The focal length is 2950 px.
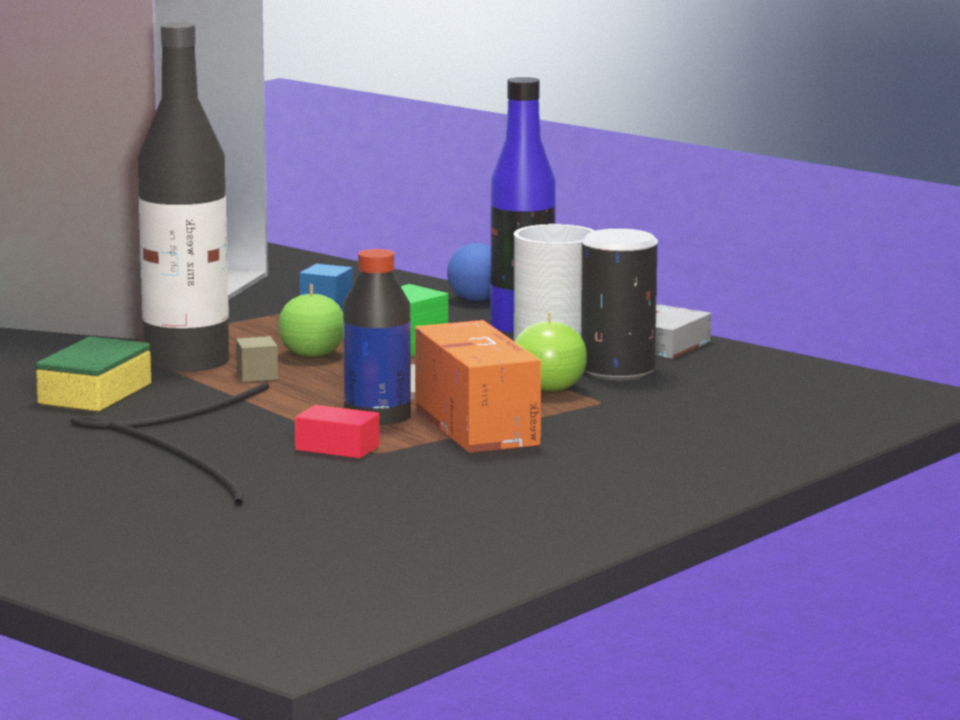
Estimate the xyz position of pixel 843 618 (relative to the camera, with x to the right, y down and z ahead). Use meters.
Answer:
(0.551, 0.392, 4.473)

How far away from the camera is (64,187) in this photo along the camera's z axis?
268.3 cm

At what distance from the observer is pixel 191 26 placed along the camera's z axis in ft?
8.343

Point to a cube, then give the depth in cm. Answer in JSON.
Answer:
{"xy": [327, 282], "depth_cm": 278.0}

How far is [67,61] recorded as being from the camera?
2.649 metres

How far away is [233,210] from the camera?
2.921m

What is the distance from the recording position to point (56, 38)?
264.7cm

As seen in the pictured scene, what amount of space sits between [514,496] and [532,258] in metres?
0.383

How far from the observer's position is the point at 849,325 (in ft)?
20.134

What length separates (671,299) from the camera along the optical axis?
249.79 inches

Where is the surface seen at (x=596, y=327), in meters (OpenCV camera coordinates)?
(0.101, -0.028, 2.561)

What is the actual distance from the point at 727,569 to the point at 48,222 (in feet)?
7.176

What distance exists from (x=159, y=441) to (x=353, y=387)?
171mm

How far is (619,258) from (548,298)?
88 millimetres

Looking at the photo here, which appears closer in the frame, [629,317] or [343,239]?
[629,317]

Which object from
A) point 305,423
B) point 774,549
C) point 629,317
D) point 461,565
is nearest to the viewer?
point 461,565

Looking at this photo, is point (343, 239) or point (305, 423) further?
point (343, 239)

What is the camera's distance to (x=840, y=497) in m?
2.332
